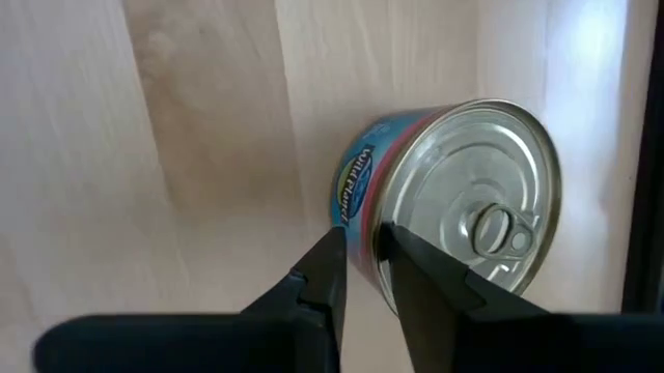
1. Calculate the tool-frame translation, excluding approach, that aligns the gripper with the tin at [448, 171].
right 28 mm, then up 21 mm
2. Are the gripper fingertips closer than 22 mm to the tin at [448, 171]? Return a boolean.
false
